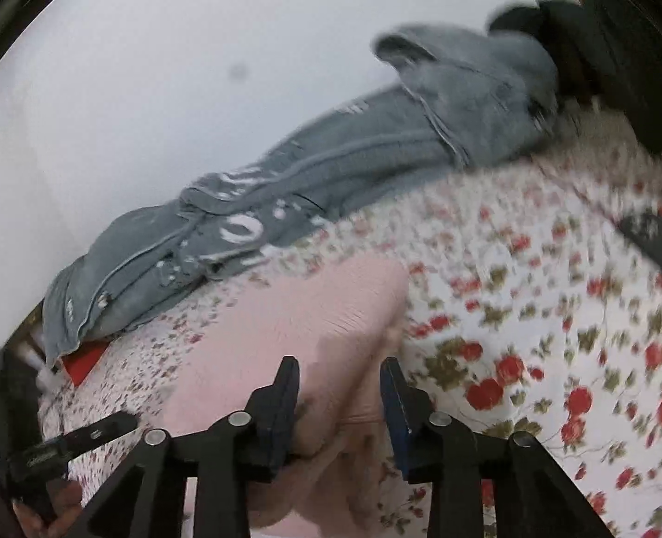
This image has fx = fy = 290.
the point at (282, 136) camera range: 31.9in
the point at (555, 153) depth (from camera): 14.5in
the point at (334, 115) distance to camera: 28.2in
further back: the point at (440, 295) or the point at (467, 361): The point at (440, 295)
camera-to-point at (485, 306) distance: 7.5in
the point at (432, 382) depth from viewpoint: 6.3in
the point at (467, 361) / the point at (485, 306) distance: 2.1in
